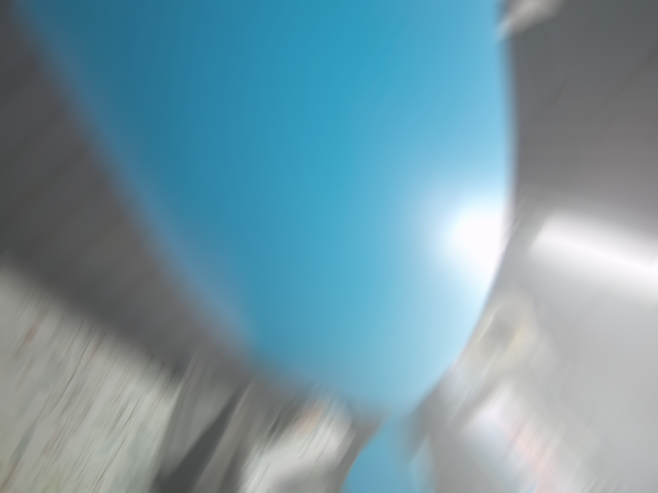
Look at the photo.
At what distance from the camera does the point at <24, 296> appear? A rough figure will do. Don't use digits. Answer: Four hundred eighty-six millimetres
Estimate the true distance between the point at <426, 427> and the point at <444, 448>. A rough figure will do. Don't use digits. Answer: Eleven millimetres
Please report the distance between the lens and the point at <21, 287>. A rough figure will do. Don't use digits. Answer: Four hundred ninety-eight millimetres
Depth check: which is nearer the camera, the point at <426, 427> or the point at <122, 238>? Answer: The point at <426, 427>
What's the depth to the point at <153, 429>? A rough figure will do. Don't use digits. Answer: Five hundred twenty-five millimetres
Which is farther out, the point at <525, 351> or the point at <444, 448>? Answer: The point at <525, 351>
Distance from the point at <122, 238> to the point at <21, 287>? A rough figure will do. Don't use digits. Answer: One hundred sixty-five millimetres
